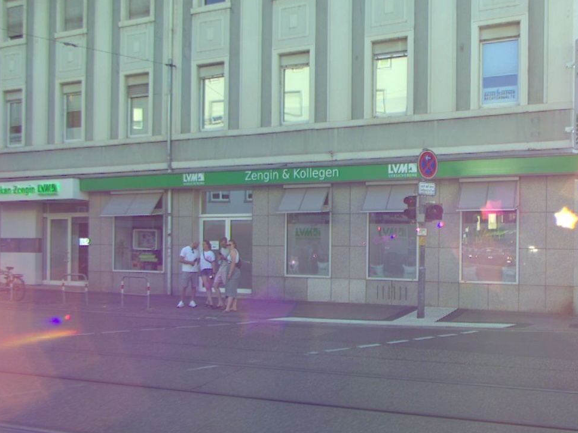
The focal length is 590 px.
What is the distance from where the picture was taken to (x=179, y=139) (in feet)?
63.0

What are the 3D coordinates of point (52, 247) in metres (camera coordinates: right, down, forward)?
(-8.69, 1.13, 22.63)

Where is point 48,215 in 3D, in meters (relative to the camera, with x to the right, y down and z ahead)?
(-8.57, 0.00, 22.10)

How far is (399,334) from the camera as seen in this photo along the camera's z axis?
10524 mm

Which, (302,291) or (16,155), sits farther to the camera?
(16,155)

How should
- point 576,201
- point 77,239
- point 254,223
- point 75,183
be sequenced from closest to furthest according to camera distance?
point 576,201 < point 254,223 < point 75,183 < point 77,239

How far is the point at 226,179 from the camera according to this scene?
17.7 m

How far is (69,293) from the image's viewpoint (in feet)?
64.7

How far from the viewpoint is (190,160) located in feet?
62.1

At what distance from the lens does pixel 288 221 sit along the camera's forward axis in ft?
56.7

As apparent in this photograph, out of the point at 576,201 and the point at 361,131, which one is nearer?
the point at 576,201

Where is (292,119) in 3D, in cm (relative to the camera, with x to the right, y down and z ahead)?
(14, -276, 1769)

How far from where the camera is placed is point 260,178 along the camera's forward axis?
17210 millimetres

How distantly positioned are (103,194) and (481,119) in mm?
12547

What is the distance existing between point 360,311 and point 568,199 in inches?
221

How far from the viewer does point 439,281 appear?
15114 millimetres

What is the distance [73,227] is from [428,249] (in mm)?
14468

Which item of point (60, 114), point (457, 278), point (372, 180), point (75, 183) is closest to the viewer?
point (457, 278)

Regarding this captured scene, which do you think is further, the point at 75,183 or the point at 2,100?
the point at 2,100

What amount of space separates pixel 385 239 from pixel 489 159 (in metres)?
3.40

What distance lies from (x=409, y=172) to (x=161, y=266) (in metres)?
8.82

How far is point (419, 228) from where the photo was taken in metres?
13.3

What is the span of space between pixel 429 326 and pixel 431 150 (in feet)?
12.8
